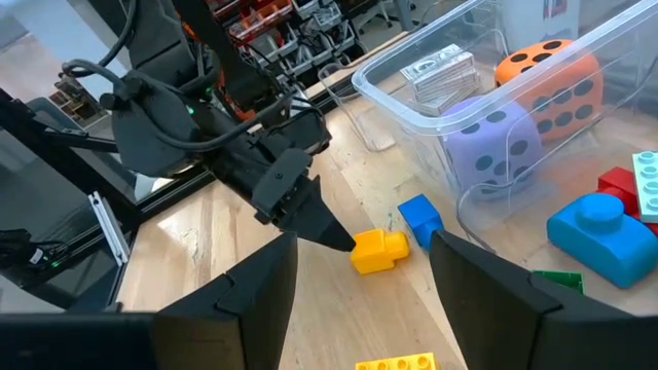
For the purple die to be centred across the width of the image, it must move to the left.
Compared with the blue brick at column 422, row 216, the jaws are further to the left in the image.
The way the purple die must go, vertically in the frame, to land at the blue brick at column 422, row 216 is down.
